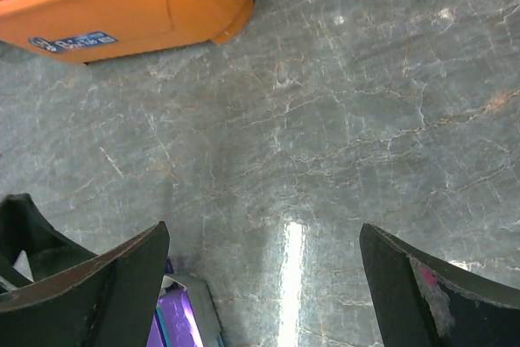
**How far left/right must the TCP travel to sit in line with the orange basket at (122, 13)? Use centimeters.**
14.2 centimeters left, roughly.

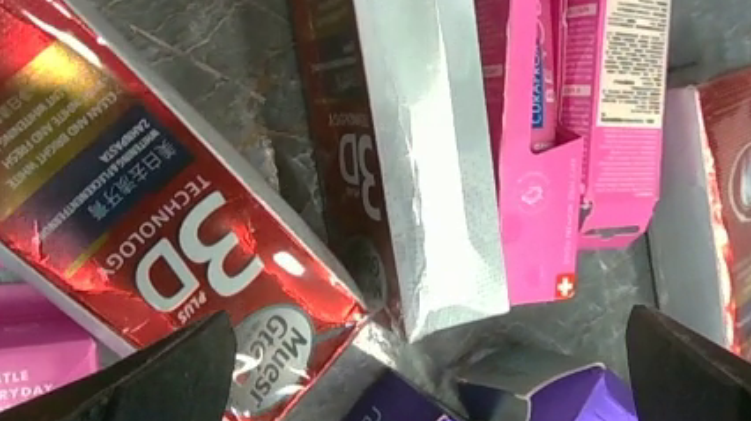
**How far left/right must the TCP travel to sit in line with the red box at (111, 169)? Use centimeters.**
8.4 centimeters left, roughly.

